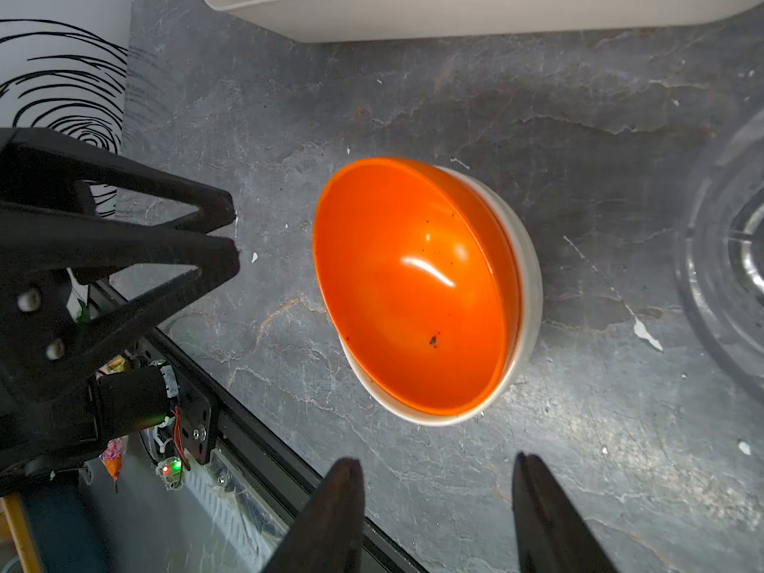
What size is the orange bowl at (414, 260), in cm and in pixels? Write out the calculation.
True size ≈ 10.6 cm
Edges: (360, 161), (480, 402)
Size in the image = √((480 - 360)² + (402 - 161)²) = 269 px
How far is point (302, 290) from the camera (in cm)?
33.7
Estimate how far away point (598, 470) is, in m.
0.201
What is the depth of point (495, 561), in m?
0.234
